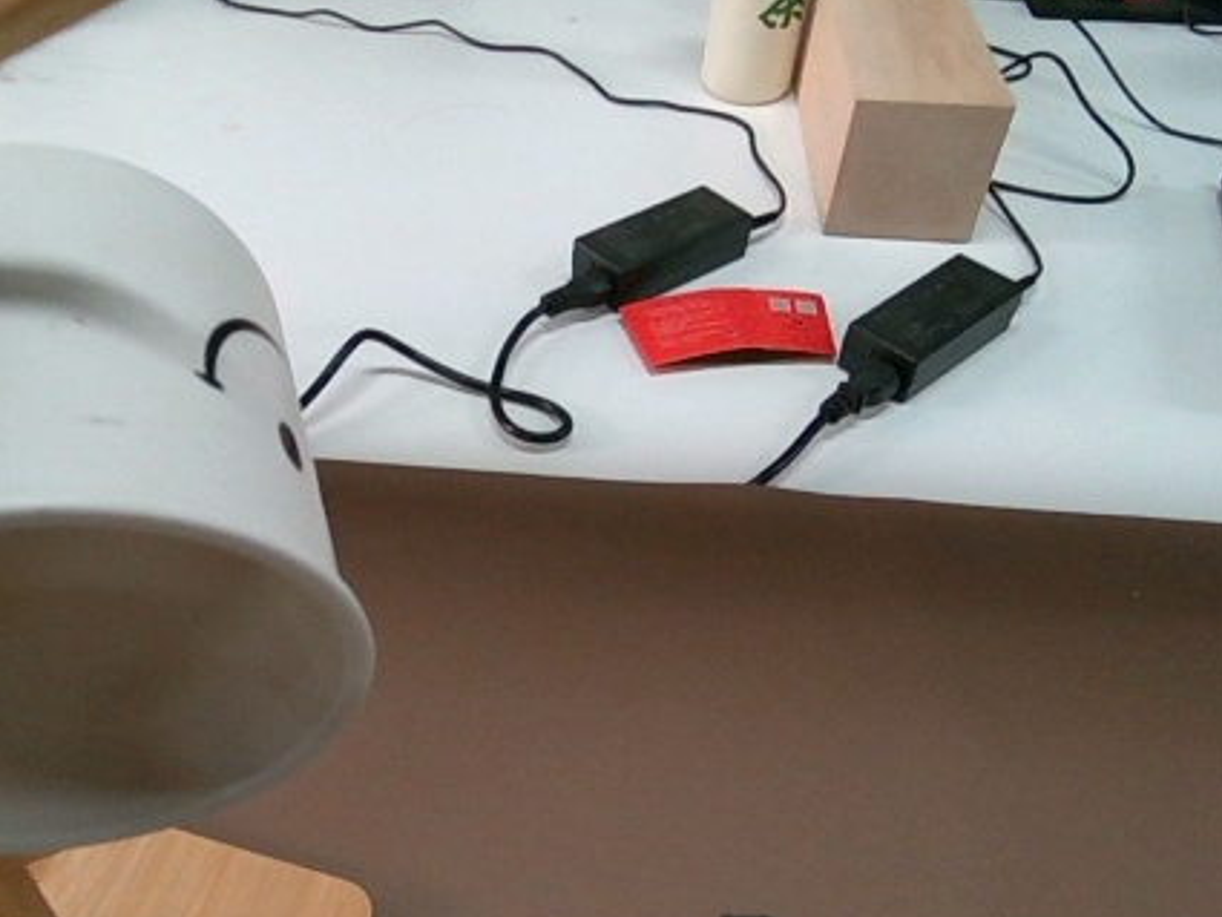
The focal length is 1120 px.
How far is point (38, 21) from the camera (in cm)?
13.4
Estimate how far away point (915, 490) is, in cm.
55.9
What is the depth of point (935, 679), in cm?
47.0
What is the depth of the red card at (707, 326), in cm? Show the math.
True size ≈ 11.6 cm
Edge pixels: (628, 331), (829, 320)
Size in the image = sqrt((829 - 628)^2 + (331 - 320)^2) = 201 px
Distance = focal length * true size / size in the image = 1120 * 11.6 / 201 = 64.6 cm
